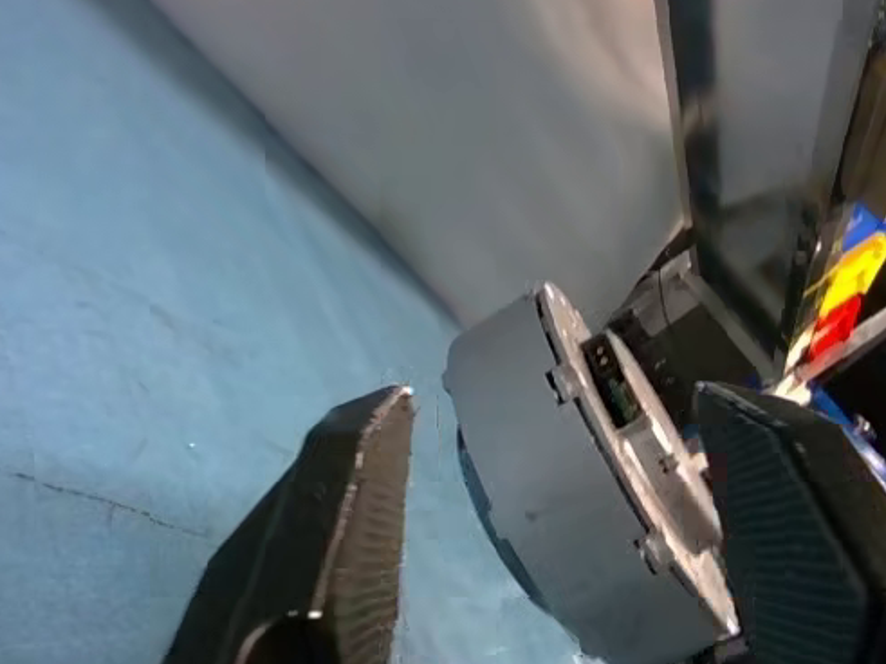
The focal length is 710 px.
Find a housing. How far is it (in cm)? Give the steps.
Location: (578, 482)
Edges: (484, 321), (694, 651)
Size in the image = √((694 − 484)² + (651 − 321)²) = 391 px
Real size ≈ 7.2 cm
Distance from the camera = focal length × real size / size in the image = 710 × 7.2 / 391 = 13.1 cm
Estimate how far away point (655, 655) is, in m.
0.12
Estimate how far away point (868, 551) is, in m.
0.06
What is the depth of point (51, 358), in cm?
18.0
